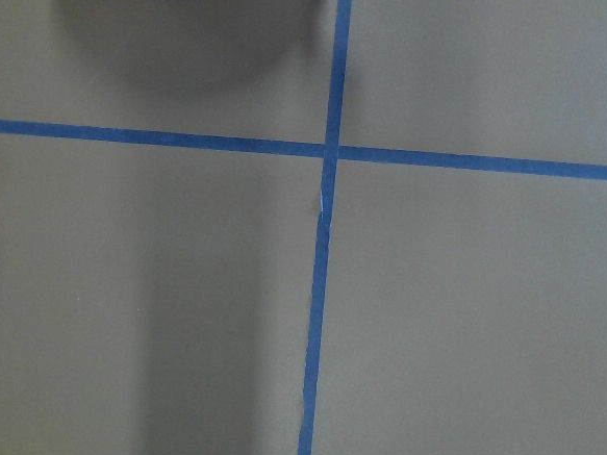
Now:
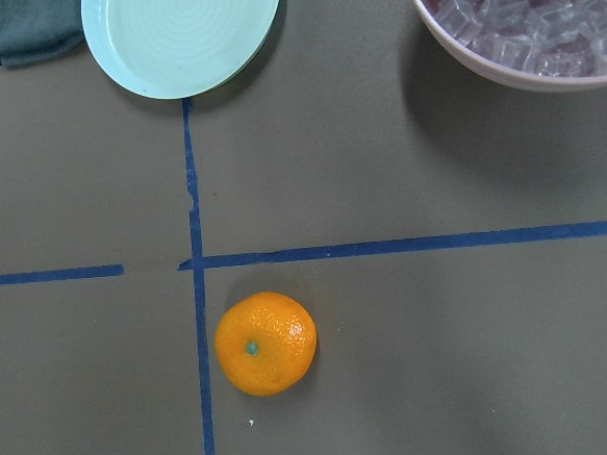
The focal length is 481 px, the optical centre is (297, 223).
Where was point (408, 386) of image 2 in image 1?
[4, 268]
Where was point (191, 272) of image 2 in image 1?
out of view
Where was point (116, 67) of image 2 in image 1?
out of view
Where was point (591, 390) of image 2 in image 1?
[165, 290]
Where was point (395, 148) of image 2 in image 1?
[33, 26]
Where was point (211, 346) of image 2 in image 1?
out of view
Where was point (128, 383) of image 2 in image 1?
out of view
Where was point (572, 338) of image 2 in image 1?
[158, 240]
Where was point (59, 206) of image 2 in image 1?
out of view
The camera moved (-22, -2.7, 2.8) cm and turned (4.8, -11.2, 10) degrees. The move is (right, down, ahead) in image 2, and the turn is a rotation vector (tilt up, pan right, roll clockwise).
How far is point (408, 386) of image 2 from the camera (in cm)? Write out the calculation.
In image 1: (4, 268)
Lens distortion: small
With the camera's turn undone = (4, 268) rotated by (-4.8, 11.2, -10) degrees = (131, 342)
Parallax in x = 131 − 408 = -277 px
Pixels from centre = 131 − 297 = -166 px
Depth = (focal length × move right − pixels from centre × move ahead) ÷ parallax = (481 × (-22) − (-166) × 2.8) ÷ (-277) = (-10582 − (-464.8)) ÷ (-277) = -10117.2 ÷ (-277) = 36.5 cm
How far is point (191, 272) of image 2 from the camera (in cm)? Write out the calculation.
In image 1: out of view, so can't triangulate
Depth ≈ 41.3 cm
